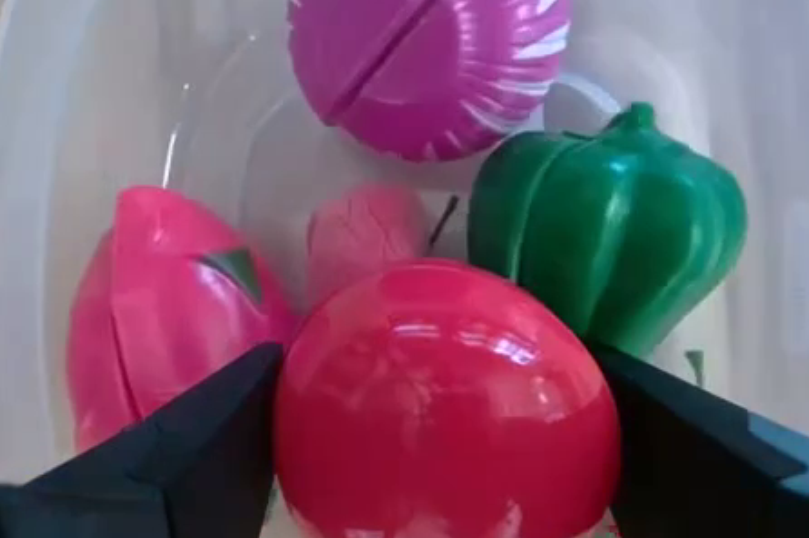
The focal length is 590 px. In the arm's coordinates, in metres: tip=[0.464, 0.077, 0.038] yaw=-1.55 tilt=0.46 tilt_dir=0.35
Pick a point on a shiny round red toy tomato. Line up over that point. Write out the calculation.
Shiny round red toy tomato: pixel (443, 417)
Where the gripper would land: (431, 369)
Gap right in the picture: about 0.003 m
Gap up in the picture: about -0.003 m
Picture right, in the arm's axes = (cos(yaw), sin(yaw)) = (cos(-1.55), sin(-1.55)) = (0.021, -1.000)
Picture up, in the arm's axes = (-sin(yaw), cos(yaw)) = (1.000, 0.021)
Move = gap right * picture right + gap up * picture up = 0.003 * (0.021, -1.000) + (-0.003) * (1.000, 0.021) = (-0.003, -0.003) m
Target = tip + move = (0.464, 0.077) + (-0.003, -0.003) = (0.461, 0.074) m
Length of the move = sqrt((-0.003)^2 + (-0.003)^2) = 0.004 m
Lined up already (within 0.02 m)? 0.004 < 0.02, so yes
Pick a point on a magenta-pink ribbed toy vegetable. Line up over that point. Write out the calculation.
Magenta-pink ribbed toy vegetable: pixel (425, 37)
Where the gripper would land: (431, 369)
Gap right in the picture: about 0.000 m
Gap up in the picture: about 0.055 m
Picture right, in the arm's axes = (cos(yaw), sin(yaw)) = (cos(-1.55), sin(-1.55)) = (0.021, -1.000)
Picture up, in the arm's axes = (-sin(yaw), cos(yaw)) = (1.000, 0.021)
Move = gap right * picture right + gap up * picture up = 0.000 * (0.021, -1.000) + 0.055 * (1.000, 0.021) = (0.055, 0.001) m
Target = tip + move = (0.464, 0.077) + (0.055, 0.001) = (0.519, 0.078) m
Length of the move = sqrt(0.055^2 + 0.001^2) = 0.055 m
Lined up already (within 0.02 m)? 0.055 >= 0.02, so no
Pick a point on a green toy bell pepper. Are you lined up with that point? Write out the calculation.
Green toy bell pepper: pixel (615, 230)
Where the gripper would land: (431, 369)
Gap right in the picture: about 0.030 m
Gap up in the picture: about 0.023 m
Picture right, in the arm's axes = (cos(yaw), sin(yaw)) = (cos(-1.55), sin(-1.55)) = (0.021, -1.000)
Picture up, in the arm's axes = (-sin(yaw), cos(yaw)) = (1.000, 0.021)
Move = gap right * picture right + gap up * picture up = 0.030 * (0.021, -1.000) + 0.023 * (1.000, 0.021) = (0.024, -0.030) m
Target = tip + move = (0.464, 0.077) + (0.024, -0.030) = (0.488, 0.047) m
Length of the move = sqrt(0.024^2 + (-0.030)^2) = 0.038 m
Lined up (within 0.02 m)? 0.038 >= 0.02, so no
